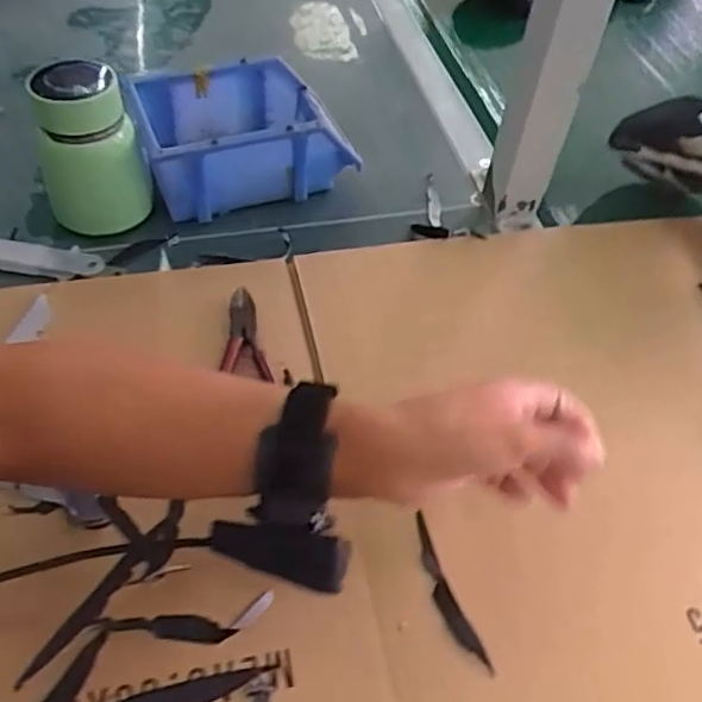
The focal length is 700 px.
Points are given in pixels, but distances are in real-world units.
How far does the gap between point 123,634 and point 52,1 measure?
2.588 feet

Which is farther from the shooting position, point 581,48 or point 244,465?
point 581,48

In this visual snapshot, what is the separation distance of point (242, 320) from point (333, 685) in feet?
0.813

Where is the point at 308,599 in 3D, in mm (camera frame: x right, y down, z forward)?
(-24, 139, 389)

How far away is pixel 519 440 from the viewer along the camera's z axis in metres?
0.347

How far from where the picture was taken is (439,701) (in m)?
0.367

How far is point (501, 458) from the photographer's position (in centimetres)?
34.6

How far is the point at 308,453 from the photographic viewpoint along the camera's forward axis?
1.109 feet

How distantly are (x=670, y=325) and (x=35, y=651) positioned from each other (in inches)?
19.39

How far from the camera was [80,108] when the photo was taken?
501 millimetres

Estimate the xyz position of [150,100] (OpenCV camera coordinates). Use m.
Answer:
(-0.175, -0.219, 0.607)

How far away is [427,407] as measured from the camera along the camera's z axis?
1.134ft

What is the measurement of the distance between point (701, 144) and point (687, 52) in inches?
16.20

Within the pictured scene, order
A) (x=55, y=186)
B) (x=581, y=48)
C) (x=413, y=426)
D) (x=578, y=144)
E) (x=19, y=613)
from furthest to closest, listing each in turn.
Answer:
(x=578, y=144) > (x=55, y=186) > (x=581, y=48) > (x=19, y=613) > (x=413, y=426)

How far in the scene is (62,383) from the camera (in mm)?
335

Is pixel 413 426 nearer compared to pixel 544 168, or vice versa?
pixel 413 426

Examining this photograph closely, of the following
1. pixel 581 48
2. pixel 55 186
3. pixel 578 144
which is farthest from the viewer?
pixel 578 144

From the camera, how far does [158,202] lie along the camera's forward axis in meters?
0.595

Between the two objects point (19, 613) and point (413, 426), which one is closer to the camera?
point (413, 426)

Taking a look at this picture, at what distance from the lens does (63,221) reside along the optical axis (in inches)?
22.56

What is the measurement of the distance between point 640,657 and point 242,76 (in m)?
0.563

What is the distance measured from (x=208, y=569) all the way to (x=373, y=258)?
0.932 ft

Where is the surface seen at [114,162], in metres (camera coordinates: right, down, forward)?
(-0.182, -0.145, 0.536)
